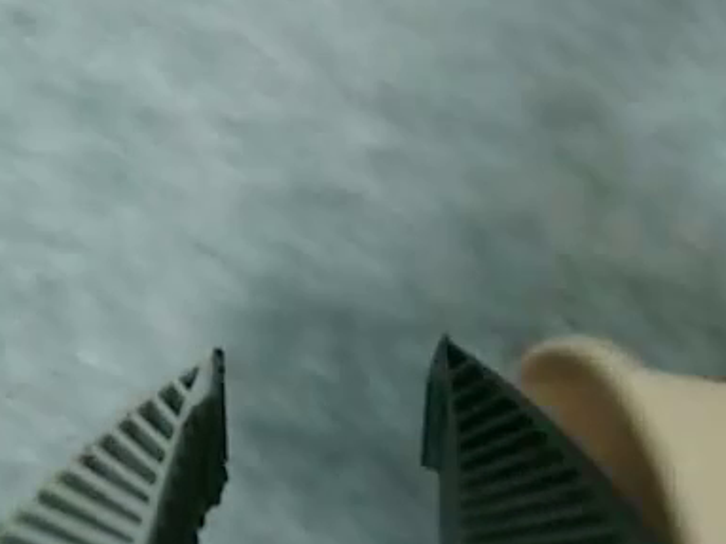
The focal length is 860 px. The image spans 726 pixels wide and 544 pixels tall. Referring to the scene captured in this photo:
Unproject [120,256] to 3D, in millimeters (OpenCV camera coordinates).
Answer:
(-45, -3, 156)

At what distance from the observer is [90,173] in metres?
0.15

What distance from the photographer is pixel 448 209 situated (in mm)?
161

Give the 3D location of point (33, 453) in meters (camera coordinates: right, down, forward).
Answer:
(-0.060, 0.033, 0.156)

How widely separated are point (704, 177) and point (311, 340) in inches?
3.03

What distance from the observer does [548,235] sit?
0.16 metres

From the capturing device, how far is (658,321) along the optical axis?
163 millimetres

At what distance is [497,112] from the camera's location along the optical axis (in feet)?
0.52

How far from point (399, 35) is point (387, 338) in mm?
56

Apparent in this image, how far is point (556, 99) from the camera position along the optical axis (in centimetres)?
15.7

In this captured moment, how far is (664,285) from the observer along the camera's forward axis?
16.2 centimetres

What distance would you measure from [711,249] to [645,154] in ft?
0.07

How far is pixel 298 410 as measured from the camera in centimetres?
16.0

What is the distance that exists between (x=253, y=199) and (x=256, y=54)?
0.03 metres

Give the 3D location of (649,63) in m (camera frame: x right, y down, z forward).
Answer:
(0.051, -0.038, 0.158)

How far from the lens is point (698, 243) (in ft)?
0.53
